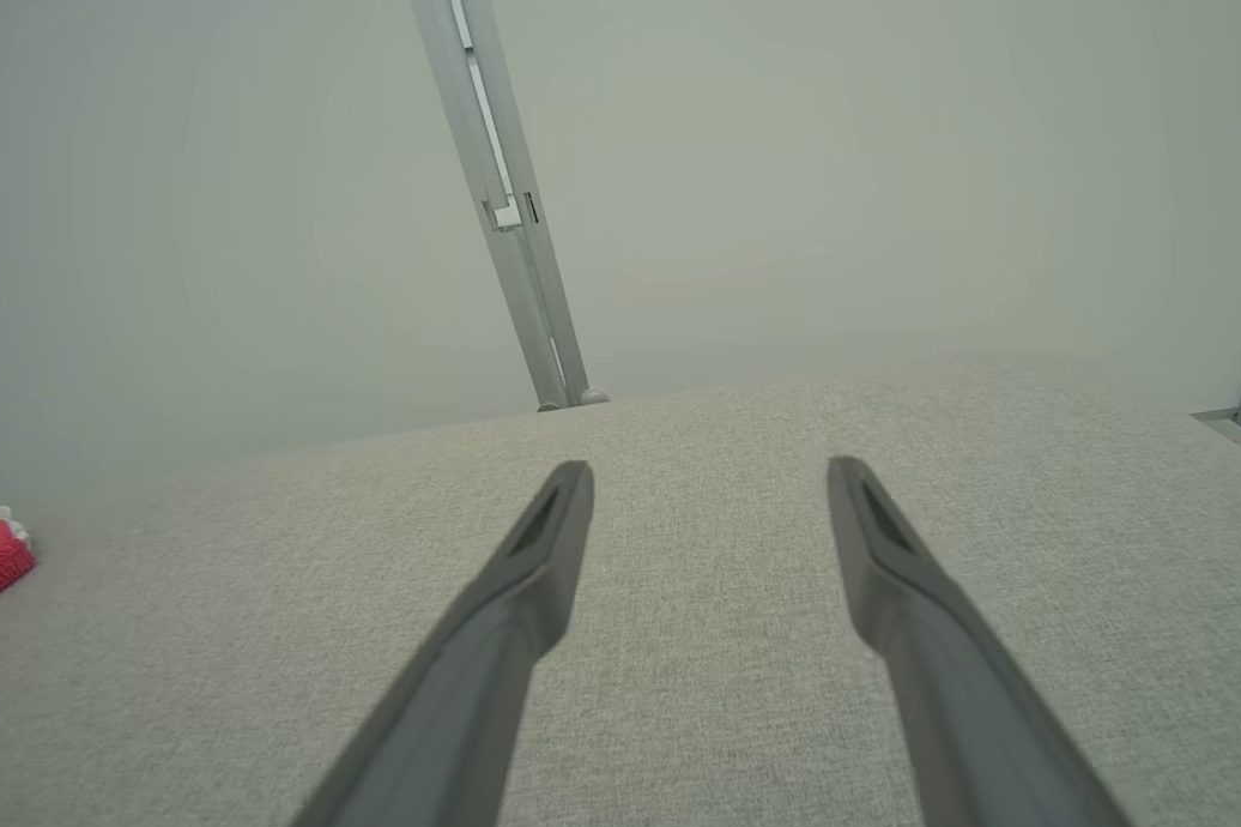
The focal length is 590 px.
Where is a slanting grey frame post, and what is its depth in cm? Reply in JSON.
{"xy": [458, 34], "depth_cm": 60.7}
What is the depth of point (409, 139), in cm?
65.2
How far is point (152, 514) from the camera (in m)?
0.42
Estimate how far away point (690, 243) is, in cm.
72.6
